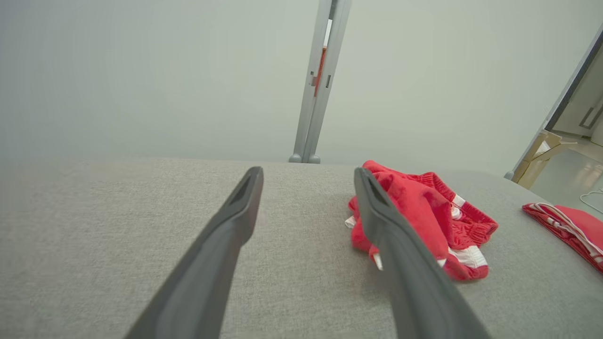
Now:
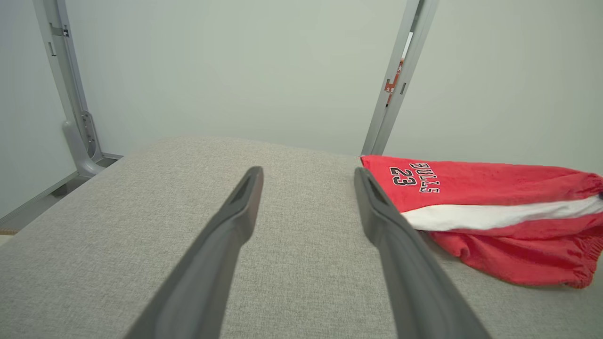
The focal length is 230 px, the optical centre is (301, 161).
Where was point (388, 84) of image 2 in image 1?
[312, 78]
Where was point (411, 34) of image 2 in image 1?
[330, 21]
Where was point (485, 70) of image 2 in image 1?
[405, 60]
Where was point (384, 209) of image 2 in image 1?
on the gripper
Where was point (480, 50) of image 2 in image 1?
[398, 39]
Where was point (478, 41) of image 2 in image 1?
[396, 29]
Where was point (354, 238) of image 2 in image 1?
[259, 293]
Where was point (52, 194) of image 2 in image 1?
out of view
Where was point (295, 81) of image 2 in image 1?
[207, 77]
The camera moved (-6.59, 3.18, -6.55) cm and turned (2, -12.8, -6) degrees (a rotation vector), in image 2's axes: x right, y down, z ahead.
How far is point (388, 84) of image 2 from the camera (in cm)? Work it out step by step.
In image 1: (312, 78)
Lens distortion: small
Corrected for the turn = (312, 78) rotated by (-2, 12.8, 6) degrees = (373, 88)
Parallax in x = 373 − 388 = -15 px
Pixels from centre = 373 − 301 = 72 px
Depth = (focal length × move right − pixels from centre × move ahead) ÷ parallax = (230 × (-6.59) − 72 × (-6.55)) ÷ (-15) = (-1515.7 − (-471.6)) ÷ (-15) = -1044.1 ÷ (-15) = 69.6 cm
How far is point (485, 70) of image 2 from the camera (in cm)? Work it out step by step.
In image 1: (405, 60)
Lens distortion: too large to triangulate
Estimated depth ≈ 65.5 cm
